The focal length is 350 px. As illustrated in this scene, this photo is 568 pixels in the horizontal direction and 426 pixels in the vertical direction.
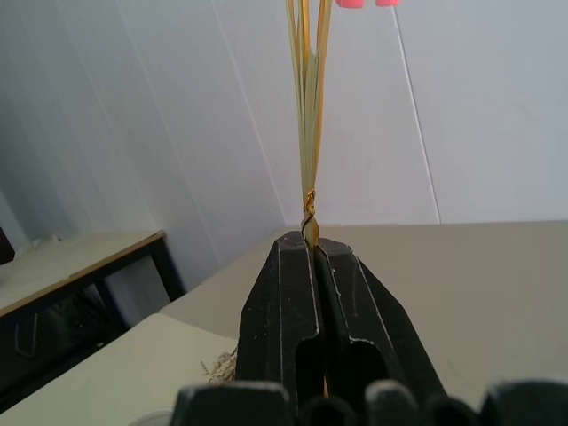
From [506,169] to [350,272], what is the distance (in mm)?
568

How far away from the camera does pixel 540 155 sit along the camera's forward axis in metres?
0.493

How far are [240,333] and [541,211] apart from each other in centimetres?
60.7

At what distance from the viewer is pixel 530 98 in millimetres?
477

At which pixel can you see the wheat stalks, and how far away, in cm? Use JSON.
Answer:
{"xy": [307, 169], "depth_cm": 8.9}

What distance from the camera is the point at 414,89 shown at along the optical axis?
569mm

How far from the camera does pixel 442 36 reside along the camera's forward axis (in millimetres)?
515

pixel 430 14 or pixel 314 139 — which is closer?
pixel 314 139

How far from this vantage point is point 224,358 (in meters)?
0.470

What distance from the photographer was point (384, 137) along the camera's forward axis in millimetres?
634

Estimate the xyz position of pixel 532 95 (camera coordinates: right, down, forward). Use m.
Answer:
(0.346, -0.159, 0.473)

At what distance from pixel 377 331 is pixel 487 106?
22.27 inches

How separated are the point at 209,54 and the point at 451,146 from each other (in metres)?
0.570

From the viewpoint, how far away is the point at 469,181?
570mm

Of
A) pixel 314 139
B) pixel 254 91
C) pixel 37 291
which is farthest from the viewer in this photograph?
pixel 37 291

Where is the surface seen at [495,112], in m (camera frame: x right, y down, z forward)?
(0.317, -0.146, 0.510)

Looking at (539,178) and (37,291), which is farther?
(37,291)

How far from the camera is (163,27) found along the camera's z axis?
2.824 ft
